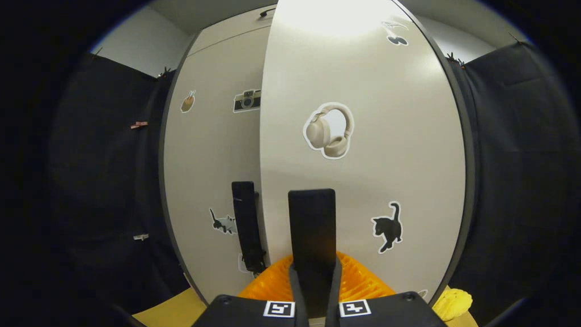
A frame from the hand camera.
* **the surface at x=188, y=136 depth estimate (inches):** 9.1
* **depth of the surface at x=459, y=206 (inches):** 4.8
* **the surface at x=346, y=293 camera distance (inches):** 2.9
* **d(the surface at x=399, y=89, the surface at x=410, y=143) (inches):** 2.4
